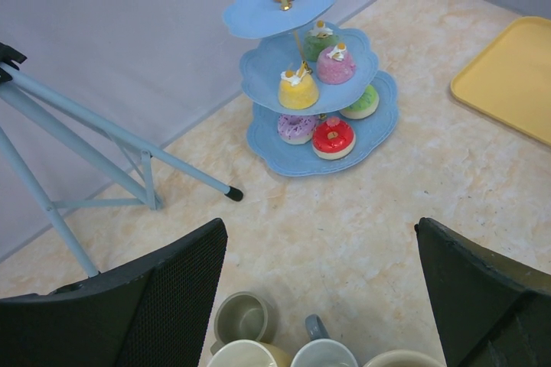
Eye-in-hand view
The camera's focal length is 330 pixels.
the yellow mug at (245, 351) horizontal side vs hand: left
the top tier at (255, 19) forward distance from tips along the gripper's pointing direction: 12.8 inches
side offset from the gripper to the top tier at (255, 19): left 3.1 inches
